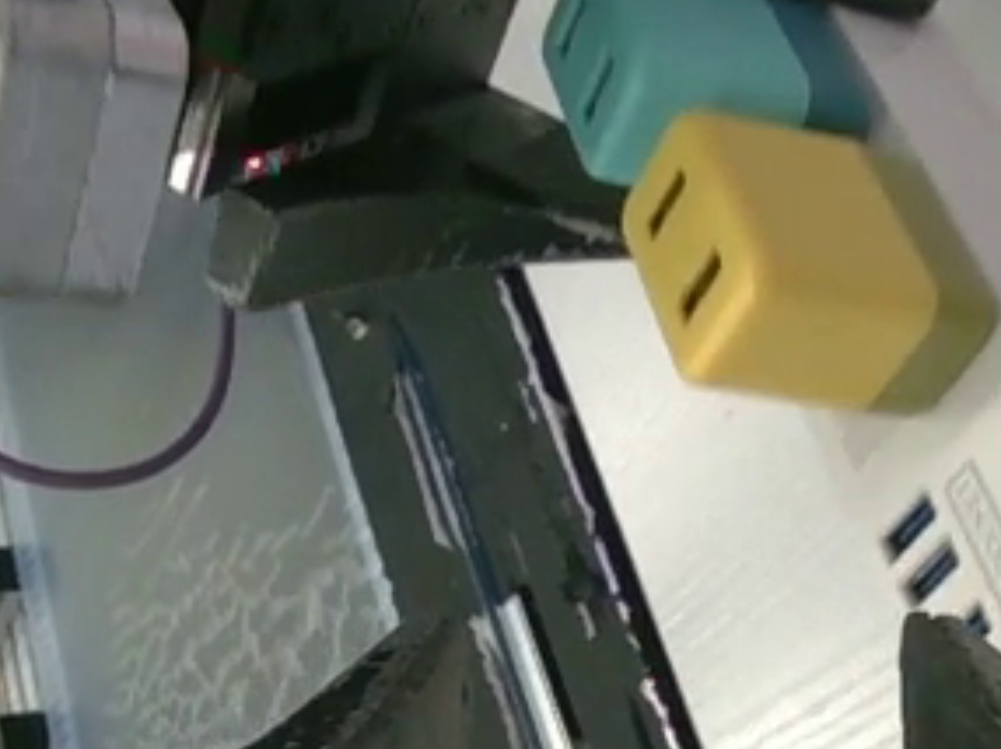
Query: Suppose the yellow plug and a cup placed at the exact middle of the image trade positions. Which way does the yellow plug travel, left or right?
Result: left
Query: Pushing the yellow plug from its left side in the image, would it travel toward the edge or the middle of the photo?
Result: the edge
